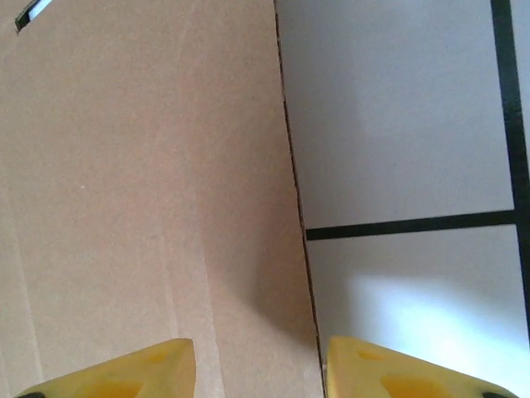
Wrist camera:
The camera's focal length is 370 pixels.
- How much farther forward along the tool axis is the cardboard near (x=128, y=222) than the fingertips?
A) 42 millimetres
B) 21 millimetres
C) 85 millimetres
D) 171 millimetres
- C
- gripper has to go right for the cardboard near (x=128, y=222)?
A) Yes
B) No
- B
